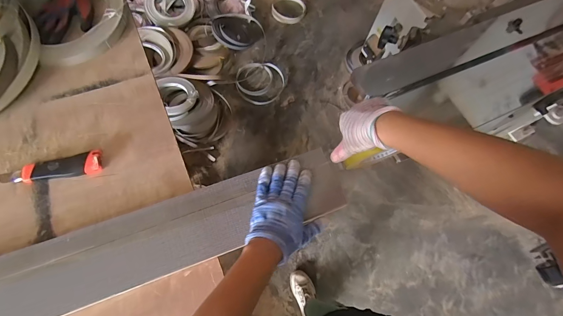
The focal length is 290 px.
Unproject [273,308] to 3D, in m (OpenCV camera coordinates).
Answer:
(-0.039, 0.681, 1.299)

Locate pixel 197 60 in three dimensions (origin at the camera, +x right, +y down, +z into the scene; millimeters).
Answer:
(-512, -594, 1723)

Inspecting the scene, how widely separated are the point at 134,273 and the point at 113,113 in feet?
1.02

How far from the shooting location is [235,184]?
0.50 metres

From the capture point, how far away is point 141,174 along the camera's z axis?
511mm

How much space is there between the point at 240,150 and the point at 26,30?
41.93 inches

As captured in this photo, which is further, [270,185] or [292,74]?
[292,74]

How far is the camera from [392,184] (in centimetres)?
151.7

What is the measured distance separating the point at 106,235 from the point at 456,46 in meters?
0.84

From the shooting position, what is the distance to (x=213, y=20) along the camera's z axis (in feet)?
5.92

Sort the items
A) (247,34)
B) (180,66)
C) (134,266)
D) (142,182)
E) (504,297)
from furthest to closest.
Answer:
1. (247,34)
2. (180,66)
3. (504,297)
4. (142,182)
5. (134,266)

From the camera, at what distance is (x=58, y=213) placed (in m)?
0.48

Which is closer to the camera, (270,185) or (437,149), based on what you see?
(437,149)

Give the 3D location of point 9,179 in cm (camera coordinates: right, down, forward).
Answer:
(-48.4, 3.7, 49.5)

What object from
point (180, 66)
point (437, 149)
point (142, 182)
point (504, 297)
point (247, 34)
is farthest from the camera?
point (247, 34)

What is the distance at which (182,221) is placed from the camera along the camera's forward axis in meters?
0.47

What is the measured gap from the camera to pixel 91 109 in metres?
0.56

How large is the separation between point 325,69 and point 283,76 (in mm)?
268

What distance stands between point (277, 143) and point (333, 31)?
918 mm

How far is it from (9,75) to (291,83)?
4.586 feet

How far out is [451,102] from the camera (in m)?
1.65

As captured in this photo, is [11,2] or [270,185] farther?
[11,2]

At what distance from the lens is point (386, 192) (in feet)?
4.98
